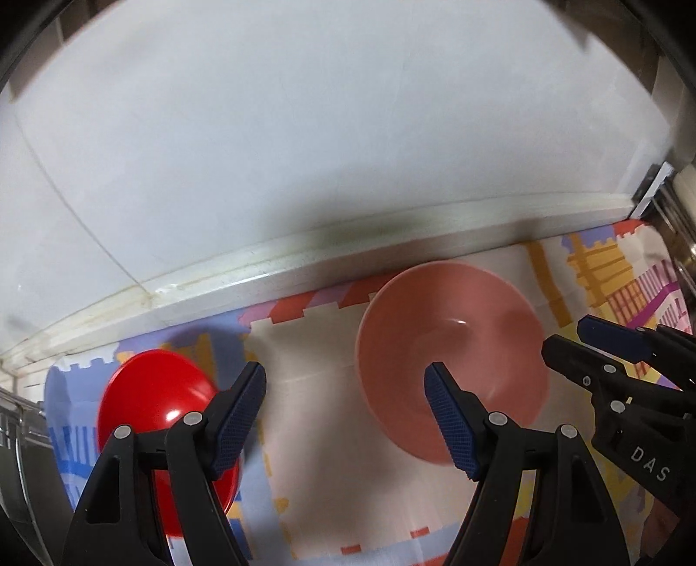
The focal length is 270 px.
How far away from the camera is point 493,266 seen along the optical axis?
214mm

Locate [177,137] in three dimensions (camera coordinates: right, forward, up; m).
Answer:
(-0.081, 0.093, 0.077)

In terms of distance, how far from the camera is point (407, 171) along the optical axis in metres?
0.153

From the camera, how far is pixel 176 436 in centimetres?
6.0

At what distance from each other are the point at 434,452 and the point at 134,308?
242 millimetres

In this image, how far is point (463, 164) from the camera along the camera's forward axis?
156 mm

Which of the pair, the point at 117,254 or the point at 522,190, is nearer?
the point at 117,254

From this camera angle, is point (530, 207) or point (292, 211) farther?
point (530, 207)

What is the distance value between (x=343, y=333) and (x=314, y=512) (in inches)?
5.22

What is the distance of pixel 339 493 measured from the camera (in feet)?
0.469

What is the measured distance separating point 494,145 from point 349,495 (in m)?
0.258

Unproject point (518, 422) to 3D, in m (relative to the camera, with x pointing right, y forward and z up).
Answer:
(0.101, 0.120, -0.074)

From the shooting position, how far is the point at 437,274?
166 millimetres

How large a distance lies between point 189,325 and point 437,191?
0.221m

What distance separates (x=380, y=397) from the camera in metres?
0.141

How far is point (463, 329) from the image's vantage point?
17.7 cm

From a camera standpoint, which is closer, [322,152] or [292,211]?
[322,152]

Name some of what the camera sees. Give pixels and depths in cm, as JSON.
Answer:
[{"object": "white wall", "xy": [304, 152], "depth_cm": 12.6}, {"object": "raised ledge", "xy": [261, 270], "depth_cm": 18.4}, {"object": "patterned cloth", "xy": [304, 370], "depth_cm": 18.3}, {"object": "pink bowl", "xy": [452, 348], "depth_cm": 17.4}, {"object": "glossy red bowl", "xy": [152, 392], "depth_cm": 14.1}]
